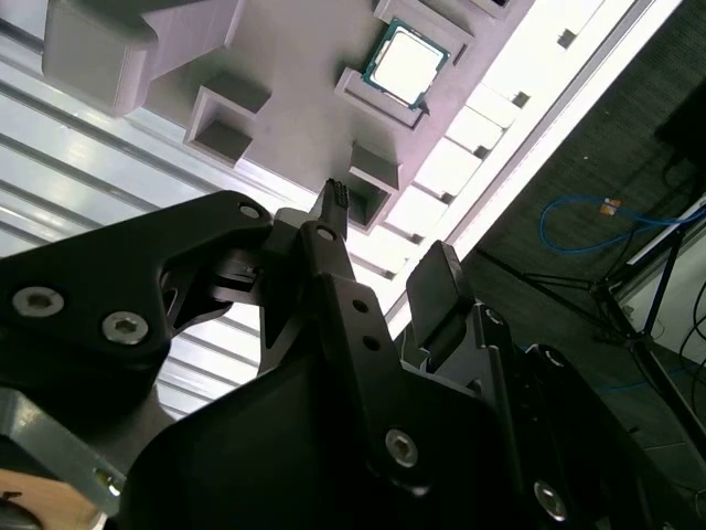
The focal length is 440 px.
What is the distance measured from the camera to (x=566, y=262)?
4.417 feet

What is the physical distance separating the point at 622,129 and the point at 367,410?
129.6 cm

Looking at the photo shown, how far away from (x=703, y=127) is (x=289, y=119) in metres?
1.248

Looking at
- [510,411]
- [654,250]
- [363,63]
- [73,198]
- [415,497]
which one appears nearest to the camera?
[415,497]

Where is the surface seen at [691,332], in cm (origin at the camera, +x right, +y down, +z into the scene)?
(102.5, 21.5, 130.3)

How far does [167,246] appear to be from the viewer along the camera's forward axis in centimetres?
8.7

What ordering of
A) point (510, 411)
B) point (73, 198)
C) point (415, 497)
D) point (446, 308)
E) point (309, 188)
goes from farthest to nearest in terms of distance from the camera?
1. point (73, 198)
2. point (309, 188)
3. point (446, 308)
4. point (510, 411)
5. point (415, 497)

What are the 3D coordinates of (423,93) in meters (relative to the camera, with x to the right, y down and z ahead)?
(0.042, -0.099, 0.258)

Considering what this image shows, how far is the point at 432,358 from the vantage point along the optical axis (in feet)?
0.428

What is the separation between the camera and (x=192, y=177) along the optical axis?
32.0cm

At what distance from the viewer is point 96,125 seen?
30.1 centimetres

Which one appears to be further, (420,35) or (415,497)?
(420,35)

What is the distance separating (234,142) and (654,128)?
3.961ft

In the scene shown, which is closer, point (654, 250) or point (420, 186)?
point (420, 186)

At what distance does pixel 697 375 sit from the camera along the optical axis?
4.636 feet

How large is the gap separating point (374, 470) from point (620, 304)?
56.34 inches

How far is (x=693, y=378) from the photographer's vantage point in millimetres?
1427

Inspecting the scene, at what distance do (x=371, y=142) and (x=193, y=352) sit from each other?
272 millimetres

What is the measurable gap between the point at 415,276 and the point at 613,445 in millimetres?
80

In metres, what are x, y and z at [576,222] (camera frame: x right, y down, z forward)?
(0.655, -0.114, 1.267)

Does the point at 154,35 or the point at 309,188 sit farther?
the point at 309,188

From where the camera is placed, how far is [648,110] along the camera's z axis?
1075mm

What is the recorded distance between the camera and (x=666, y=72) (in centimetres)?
102.2
